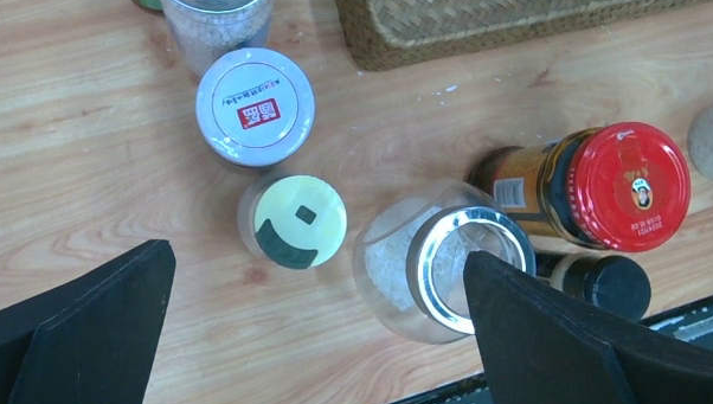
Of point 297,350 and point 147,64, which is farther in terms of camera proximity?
point 297,350

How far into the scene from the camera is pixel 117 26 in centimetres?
33.0

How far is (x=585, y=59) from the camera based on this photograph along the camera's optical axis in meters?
0.41

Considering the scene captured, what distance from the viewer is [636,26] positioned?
0.42 meters

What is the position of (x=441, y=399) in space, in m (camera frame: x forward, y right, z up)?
(0.386, 0.062, -0.146)

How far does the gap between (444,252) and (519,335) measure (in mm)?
170

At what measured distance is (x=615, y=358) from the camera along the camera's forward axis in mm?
74

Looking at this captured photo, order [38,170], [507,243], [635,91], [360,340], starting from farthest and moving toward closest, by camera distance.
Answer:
[635,91]
[360,340]
[38,170]
[507,243]

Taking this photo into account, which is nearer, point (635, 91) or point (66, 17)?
point (66, 17)

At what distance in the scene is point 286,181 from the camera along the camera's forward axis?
25.1 cm

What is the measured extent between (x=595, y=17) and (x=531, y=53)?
50 mm

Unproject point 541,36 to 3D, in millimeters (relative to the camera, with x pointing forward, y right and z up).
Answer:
(392, 139, 125)

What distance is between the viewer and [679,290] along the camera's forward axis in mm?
431

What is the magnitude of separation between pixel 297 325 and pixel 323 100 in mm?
160

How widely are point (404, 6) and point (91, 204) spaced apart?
0.26m

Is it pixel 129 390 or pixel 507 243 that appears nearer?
pixel 129 390

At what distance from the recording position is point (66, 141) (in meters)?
0.32

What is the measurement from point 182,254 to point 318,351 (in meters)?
0.12

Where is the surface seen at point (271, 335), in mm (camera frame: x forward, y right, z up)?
(355, -60, -93)

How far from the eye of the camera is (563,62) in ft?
1.34

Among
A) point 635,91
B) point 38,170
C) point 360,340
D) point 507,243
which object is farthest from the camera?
point 635,91

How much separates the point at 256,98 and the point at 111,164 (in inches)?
5.35

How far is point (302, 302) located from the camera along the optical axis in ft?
1.18
